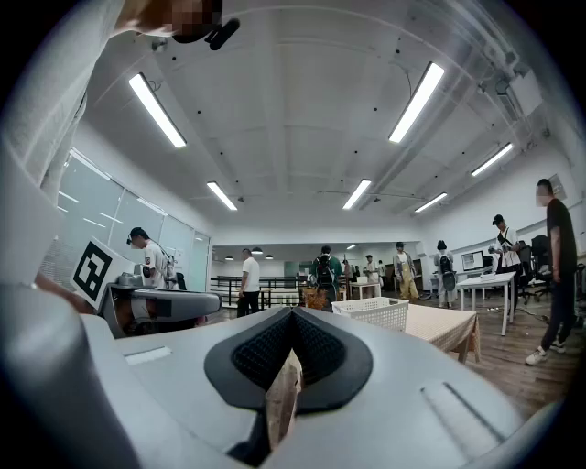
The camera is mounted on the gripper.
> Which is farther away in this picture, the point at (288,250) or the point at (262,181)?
the point at (288,250)
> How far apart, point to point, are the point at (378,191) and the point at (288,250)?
~12.4 feet
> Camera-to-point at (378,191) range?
~11.8 feet
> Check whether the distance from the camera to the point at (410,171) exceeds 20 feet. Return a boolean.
false
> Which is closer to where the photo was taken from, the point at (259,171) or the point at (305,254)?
the point at (259,171)
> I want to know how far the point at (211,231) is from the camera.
~13.9 feet
